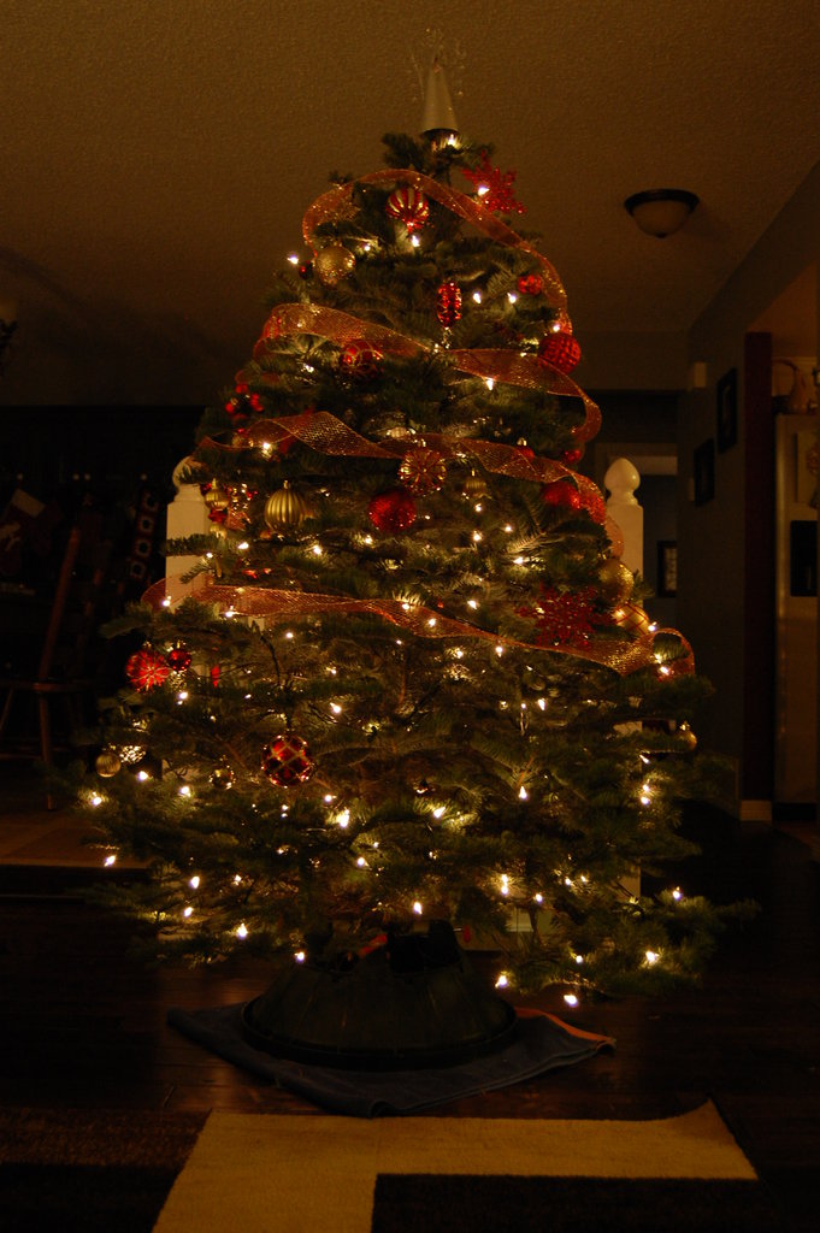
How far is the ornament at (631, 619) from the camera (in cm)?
236.0
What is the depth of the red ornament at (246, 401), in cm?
221.2
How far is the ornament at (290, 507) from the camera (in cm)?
214.0
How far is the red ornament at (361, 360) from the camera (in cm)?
212.0
